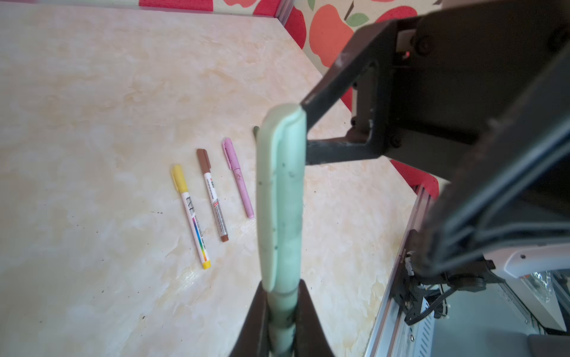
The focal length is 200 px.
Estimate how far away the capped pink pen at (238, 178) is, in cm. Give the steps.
Physical span ≈ 13.8 cm
Edge pixels: (225, 138), (251, 218)
Span in the image = √((251 − 225)² + (218 − 138)²) = 84 px
Depth = focal length × physical span ÷ span in the image = 200 × 13.8 ÷ 84 = 32.9 cm
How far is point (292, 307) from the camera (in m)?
0.073
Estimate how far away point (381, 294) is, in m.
0.382
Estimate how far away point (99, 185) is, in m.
0.243
